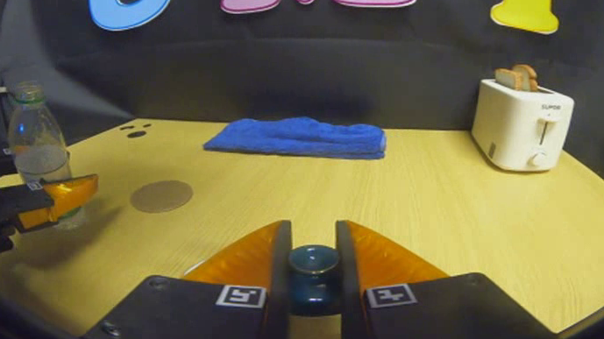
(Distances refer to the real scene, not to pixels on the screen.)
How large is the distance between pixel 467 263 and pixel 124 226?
1.403 ft

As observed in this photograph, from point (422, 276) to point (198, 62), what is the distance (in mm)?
670

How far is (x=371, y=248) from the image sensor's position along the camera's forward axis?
0.377 ft

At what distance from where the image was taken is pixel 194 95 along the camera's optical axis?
0.66 m

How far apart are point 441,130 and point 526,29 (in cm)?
34.5

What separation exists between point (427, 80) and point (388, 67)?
0.302 feet

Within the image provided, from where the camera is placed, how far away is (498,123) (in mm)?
413

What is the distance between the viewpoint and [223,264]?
102 millimetres

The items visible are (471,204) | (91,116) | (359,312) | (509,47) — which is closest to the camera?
(359,312)

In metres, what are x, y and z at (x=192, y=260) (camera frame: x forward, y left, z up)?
(0.289, 0.123, -0.122)

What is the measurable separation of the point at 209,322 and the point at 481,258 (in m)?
0.29

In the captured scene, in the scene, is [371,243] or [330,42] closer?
[371,243]

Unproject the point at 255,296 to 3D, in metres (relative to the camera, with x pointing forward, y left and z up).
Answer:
(0.076, 0.014, -0.044)

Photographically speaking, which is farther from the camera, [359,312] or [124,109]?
[124,109]

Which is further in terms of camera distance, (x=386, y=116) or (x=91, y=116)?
(x=91, y=116)

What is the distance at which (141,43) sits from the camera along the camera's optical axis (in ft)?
1.88

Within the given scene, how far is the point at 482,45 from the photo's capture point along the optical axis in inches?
17.40

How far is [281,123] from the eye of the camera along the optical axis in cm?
62.9

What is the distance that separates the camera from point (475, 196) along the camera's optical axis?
0.36 meters

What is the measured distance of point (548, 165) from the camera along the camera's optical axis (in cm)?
35.5

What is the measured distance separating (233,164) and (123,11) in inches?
21.62

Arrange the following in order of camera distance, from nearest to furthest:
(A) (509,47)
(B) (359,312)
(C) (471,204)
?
(B) (359,312), (C) (471,204), (A) (509,47)

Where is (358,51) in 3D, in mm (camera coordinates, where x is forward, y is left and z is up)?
(515, -117, 270)
